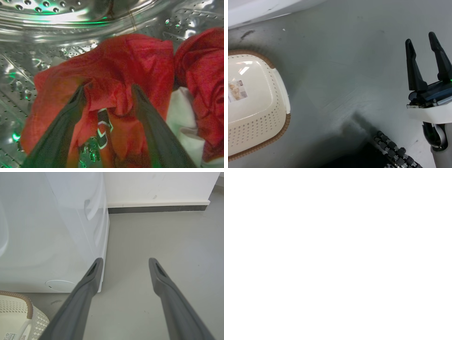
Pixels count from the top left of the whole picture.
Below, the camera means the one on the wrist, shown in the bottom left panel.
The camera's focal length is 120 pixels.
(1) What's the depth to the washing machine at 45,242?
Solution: Approximately 10 in.
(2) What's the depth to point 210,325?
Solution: Approximately 13 in.
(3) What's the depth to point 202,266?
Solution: Approximately 19 in.
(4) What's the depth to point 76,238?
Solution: Approximately 10 in.
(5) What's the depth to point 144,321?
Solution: Approximately 15 in.
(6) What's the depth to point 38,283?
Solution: Approximately 16 in.
